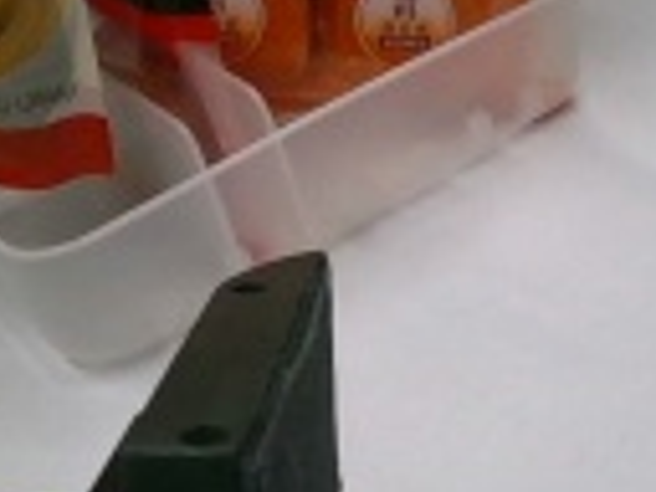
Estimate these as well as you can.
camera proximity point (325, 38) vs the tub at (166, 222): the tub at (166, 222)
farthest of point (509, 171) and point (525, 335): point (509, 171)
point (530, 48) rearward offset from point (417, 381): 7.0 centimetres
point (125, 345) depth value: 34.1 centimetres
